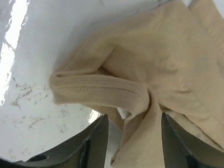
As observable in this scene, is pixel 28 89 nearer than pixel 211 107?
Yes

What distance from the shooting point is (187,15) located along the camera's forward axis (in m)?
0.21

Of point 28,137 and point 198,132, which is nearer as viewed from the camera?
point 28,137

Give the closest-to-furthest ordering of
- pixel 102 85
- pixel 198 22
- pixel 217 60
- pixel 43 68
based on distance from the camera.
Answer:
pixel 102 85 → pixel 43 68 → pixel 198 22 → pixel 217 60

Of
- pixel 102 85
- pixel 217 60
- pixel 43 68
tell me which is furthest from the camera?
pixel 217 60

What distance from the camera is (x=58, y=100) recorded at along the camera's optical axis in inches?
7.39

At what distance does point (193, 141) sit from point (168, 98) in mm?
139

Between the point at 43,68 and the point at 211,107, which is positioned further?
the point at 211,107

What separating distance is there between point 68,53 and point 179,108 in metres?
0.14

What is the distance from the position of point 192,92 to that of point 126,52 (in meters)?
0.10

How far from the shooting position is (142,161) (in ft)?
0.74

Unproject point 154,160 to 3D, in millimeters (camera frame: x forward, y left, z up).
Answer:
(230, -49, -90)

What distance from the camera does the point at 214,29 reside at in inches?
9.02

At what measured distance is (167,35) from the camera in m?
0.20

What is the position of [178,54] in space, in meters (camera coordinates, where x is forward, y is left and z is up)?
(0.214, -0.072, 0.032)

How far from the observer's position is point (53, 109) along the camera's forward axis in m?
0.22

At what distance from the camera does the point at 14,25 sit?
18.1 centimetres

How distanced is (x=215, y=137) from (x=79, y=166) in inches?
9.92

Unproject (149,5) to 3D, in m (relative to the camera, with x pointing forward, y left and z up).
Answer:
(0.202, -0.037, 0.078)

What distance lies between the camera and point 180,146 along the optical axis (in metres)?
0.09

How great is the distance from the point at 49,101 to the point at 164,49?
12.9 centimetres

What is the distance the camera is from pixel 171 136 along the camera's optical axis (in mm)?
106

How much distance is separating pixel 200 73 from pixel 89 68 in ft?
0.42
